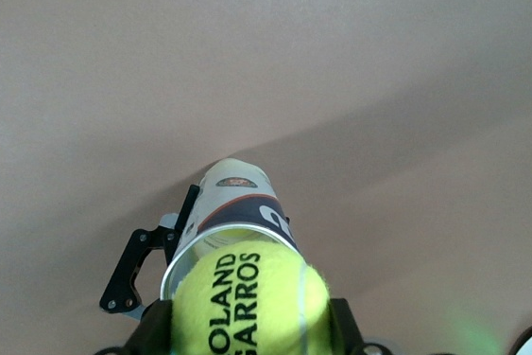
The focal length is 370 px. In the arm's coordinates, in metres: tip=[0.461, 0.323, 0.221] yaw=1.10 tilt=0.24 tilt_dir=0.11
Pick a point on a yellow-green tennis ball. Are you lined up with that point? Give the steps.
Yellow-green tennis ball: pixel (250, 319)
Spot straight below the gripper: (251, 312)
Gap right in the image: about -0.002 m
Gap up in the image: about 0.020 m
Image right, in the arm's axes = (cos(yaw), sin(yaw)) = (cos(1.10), sin(1.10)) = (0.454, 0.891)
Image up, in the arm's axes = (-sin(yaw), cos(yaw)) = (-0.891, 0.454)
Move = gap right * image right + gap up * image up = -0.002 * (0.454, 0.891) + 0.020 * (-0.891, 0.454) = (-0.019, 0.007) m
Target = tip + move = (0.461, 0.323) + (-0.019, 0.007) = (0.442, 0.330) m
Distance to move = sqrt((-0.019)^2 + 0.007^2) = 0.02025 m
Lined up (within 0.02 m)? 0.02025 >= 0.02, so no
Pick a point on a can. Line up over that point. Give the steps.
Can: pixel (236, 206)
Spot straight below the gripper: (251, 312)
Gap right in the image: about -0.002 m
Gap up in the image: about 0.029 m
Image right, in the arm's axes = (cos(yaw), sin(yaw)) = (cos(1.10), sin(1.10)) = (0.454, 0.891)
Image up, in the arm's axes = (-sin(yaw), cos(yaw)) = (-0.891, 0.454)
Move = gap right * image right + gap up * image up = -0.002 * (0.454, 0.891) + 0.029 * (-0.891, 0.454) = (-0.027, 0.011) m
Target = tip + move = (0.461, 0.323) + (-0.027, 0.011) = (0.434, 0.334) m
Distance to move = sqrt((-0.027)^2 + 0.011^2) = 0.029 m
Lined up already (within 0.02 m)? 0.029 >= 0.02, so no
